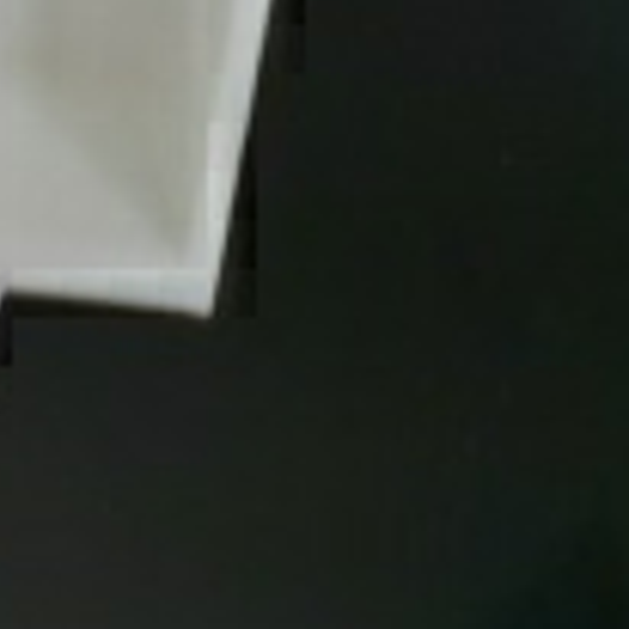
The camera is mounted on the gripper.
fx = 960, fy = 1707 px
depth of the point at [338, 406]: 31.7 centimetres.
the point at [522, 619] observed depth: 39.1 centimetres.
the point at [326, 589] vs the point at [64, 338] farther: The point at [326, 589].
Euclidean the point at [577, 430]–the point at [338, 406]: 9.6 centimetres.
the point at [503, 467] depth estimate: 35.5 centimetres.
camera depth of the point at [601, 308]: 34.1 centimetres.
